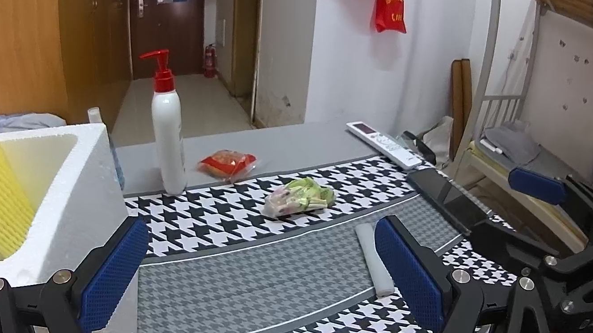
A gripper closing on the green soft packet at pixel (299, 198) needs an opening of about 4.8 centimeters.
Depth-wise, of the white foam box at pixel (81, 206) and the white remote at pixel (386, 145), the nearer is the white foam box.
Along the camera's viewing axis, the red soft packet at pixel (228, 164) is 41.9 centimeters out.
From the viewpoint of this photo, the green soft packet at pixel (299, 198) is 34.7 centimeters away.
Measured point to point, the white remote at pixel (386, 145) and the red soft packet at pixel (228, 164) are 31.1 centimeters apart.
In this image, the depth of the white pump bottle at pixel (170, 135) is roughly 33.7 centimeters.
